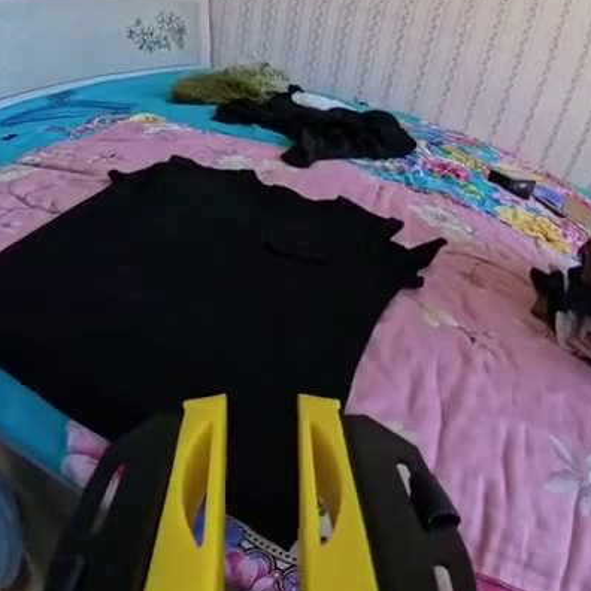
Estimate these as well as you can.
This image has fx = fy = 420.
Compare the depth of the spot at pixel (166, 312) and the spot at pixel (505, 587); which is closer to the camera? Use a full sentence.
Between the spot at pixel (166, 312) and the spot at pixel (505, 587), the lens is nearest to the spot at pixel (505, 587).

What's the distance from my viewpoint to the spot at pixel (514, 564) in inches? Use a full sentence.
The photo places the spot at pixel (514, 564) at a depth of 10.3 inches.

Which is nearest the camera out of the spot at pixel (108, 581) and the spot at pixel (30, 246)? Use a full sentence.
In the comparison between the spot at pixel (108, 581) and the spot at pixel (30, 246), the closer to the camera is the spot at pixel (108, 581).

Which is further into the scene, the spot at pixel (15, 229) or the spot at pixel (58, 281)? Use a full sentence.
Comparing the spot at pixel (58, 281) and the spot at pixel (15, 229), the more distant object is the spot at pixel (15, 229).

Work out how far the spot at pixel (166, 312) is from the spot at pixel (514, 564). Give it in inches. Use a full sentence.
A straight line from the spot at pixel (166, 312) to the spot at pixel (514, 564) would be 15.8 inches long.

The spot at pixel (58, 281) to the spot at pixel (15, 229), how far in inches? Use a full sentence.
The distance of the spot at pixel (58, 281) from the spot at pixel (15, 229) is about 7.1 inches.

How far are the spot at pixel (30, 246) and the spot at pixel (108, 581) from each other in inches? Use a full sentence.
distance from the spot at pixel (30, 246) to the spot at pixel (108, 581) is roughly 20.8 inches

